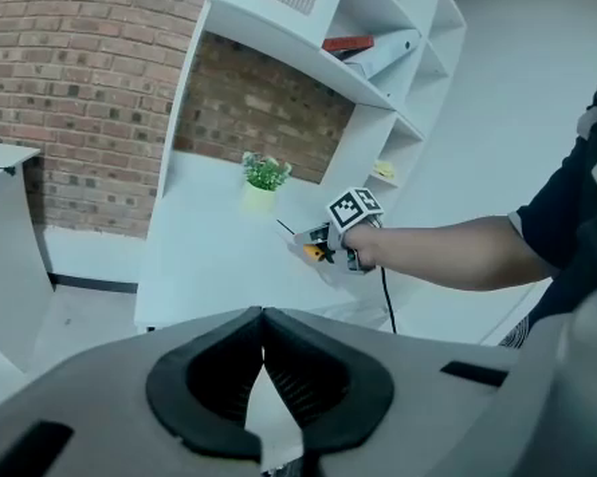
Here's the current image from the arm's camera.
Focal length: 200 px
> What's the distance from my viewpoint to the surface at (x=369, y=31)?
58.3 cm.
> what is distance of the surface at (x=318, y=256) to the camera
48.9 cm.
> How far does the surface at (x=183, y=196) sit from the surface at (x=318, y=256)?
41.9 cm.
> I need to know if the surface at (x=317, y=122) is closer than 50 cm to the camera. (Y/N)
N.
